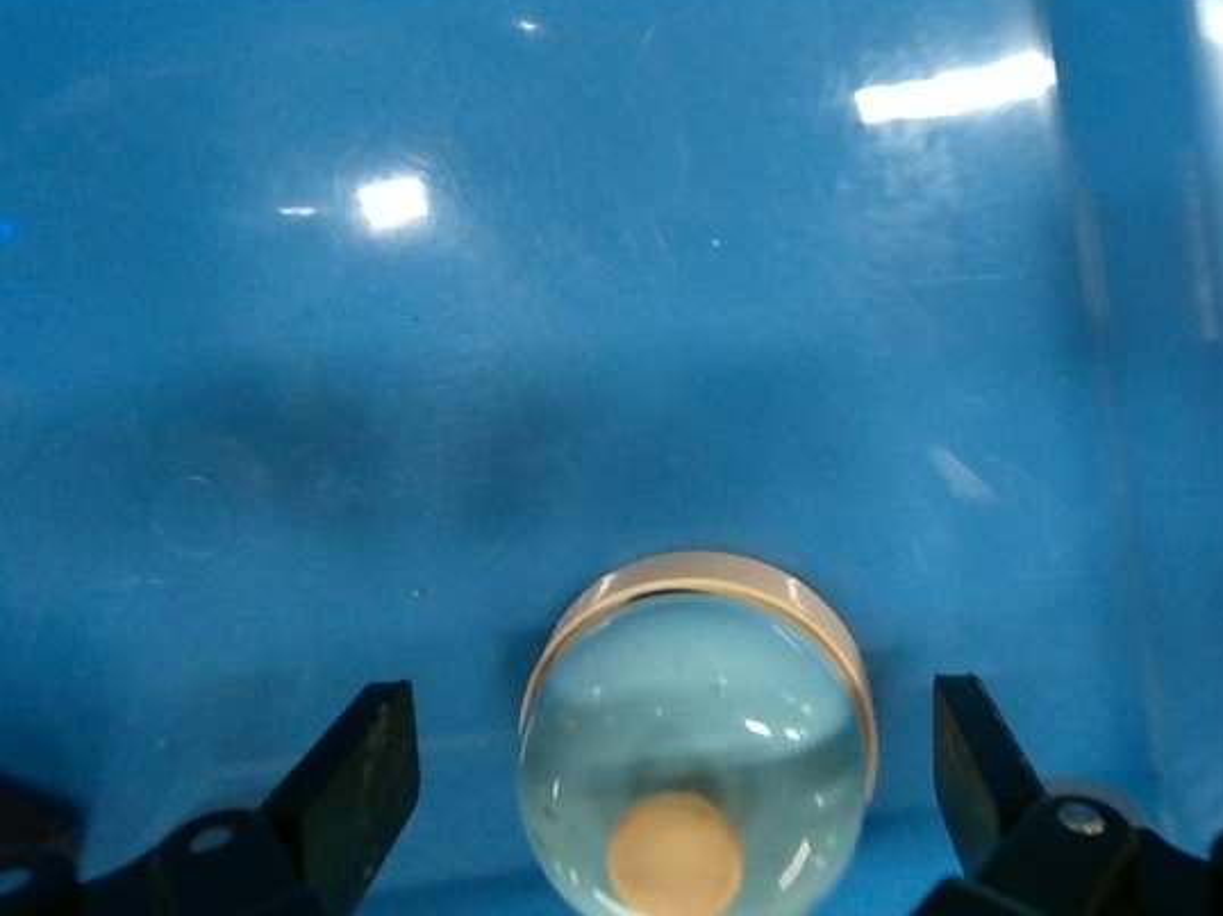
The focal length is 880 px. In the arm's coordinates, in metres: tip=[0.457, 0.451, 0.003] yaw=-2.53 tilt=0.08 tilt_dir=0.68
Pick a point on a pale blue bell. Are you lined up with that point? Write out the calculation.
Pale blue bell: pixel (694, 735)
Spot straight below the gripper: (674, 694)
Offset right in the picture ≈ 0.007 m
Offset up in the picture ≈ 0.007 m (measured parallel to the ground, though from here the point appears below the landing spot)
Picture right, in the arm's axes = (cos(yaw), sin(yaw)) = (cos(-2.53), sin(-2.53)) = (-0.819, -0.574)
Picture up, in the arm's axes = (-sin(yaw), cos(yaw)) = (0.574, -0.819)
Move = offset right × picture right + offset up × picture up = 0.007 × (-0.819, -0.574) + 0.007 × (0.574, -0.819) = (-0.002, -0.010) m
Goal = tip + move = (0.457, 0.451) + (-0.002, -0.010) = (0.455, 0.441) m
Length of the move = √((-0.002)² + (-0.010)²) = 0.010 m
Lined up (within 0.02 m)? 0.010 < 0.02, so yes
